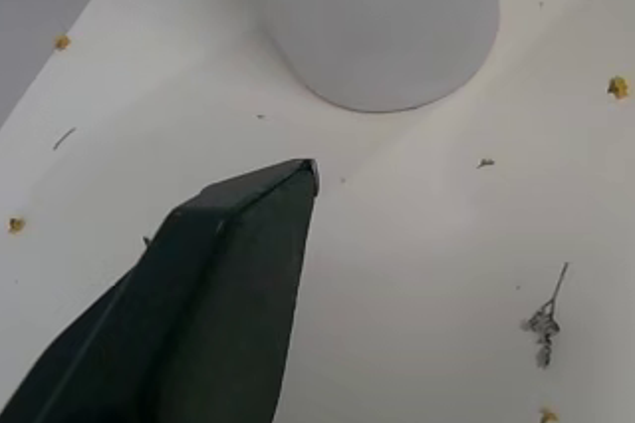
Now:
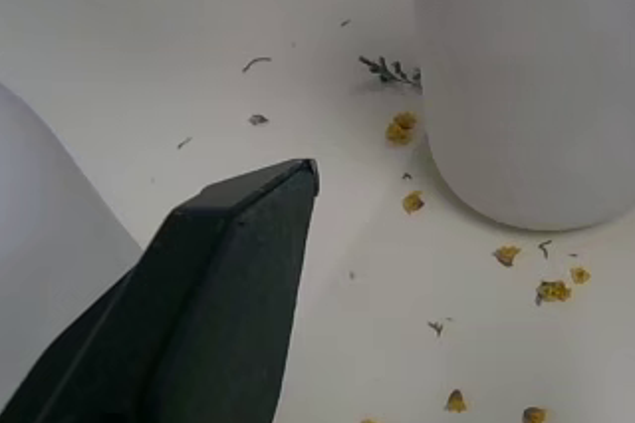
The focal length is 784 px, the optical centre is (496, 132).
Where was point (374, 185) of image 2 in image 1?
out of view
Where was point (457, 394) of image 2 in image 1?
out of view
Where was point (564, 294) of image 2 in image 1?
out of view
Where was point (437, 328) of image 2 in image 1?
out of view
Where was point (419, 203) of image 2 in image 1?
out of view
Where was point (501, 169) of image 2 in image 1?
out of view
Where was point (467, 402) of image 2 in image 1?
out of view
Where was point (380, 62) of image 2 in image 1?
out of view
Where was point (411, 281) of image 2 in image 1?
out of view
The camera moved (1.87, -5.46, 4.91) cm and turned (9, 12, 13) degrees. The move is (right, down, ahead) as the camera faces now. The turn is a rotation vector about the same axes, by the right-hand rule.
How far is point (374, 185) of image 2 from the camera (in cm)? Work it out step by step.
In image 1: out of view, so can't triangulate
Estimated depth ≈ 25.2 cm
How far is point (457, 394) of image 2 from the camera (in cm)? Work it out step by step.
In image 1: out of view, so can't triangulate
Estimated depth ≈ 20.5 cm
